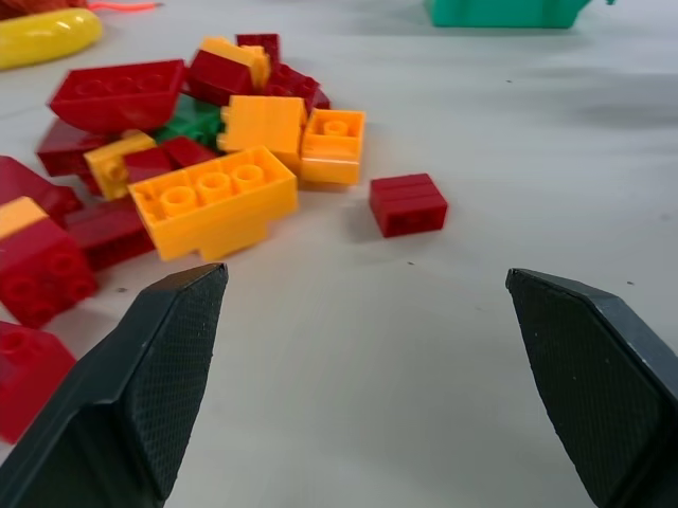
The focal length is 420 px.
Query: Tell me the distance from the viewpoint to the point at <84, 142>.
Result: roughly 20.5 cm
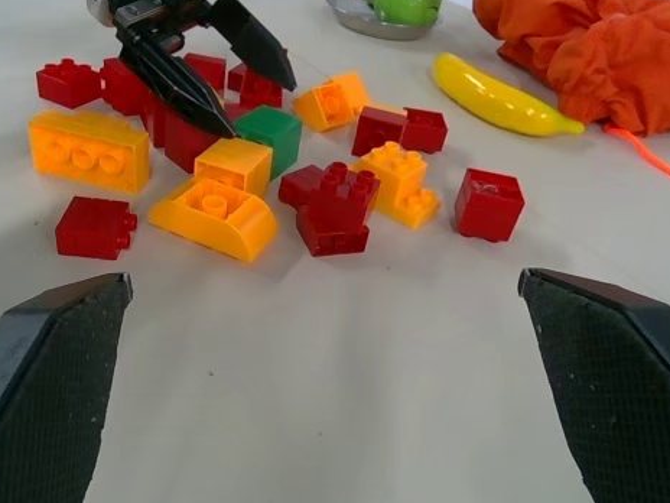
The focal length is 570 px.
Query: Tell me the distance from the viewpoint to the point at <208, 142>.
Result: roughly 32.8 cm
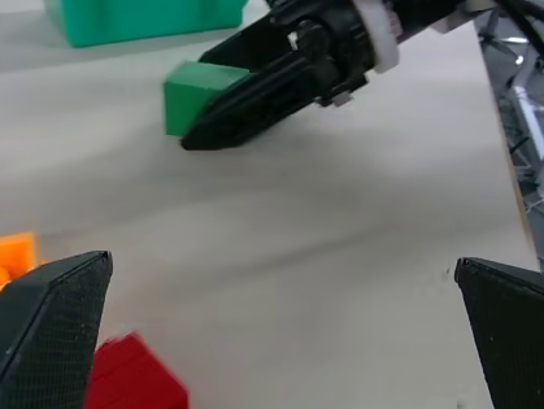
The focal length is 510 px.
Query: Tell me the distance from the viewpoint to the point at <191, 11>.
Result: roughly 38.2 cm
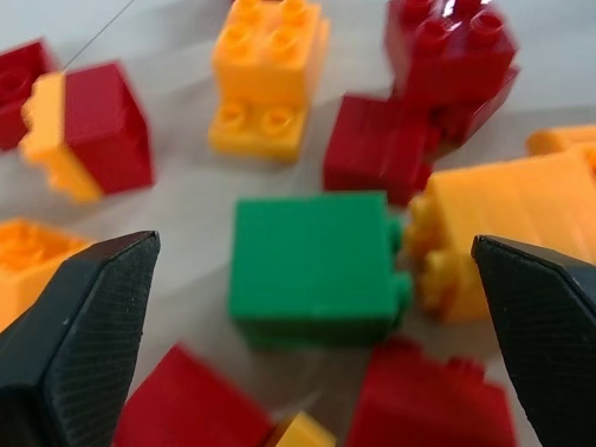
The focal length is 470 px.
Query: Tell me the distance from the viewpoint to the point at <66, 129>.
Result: roughly 13.8 cm
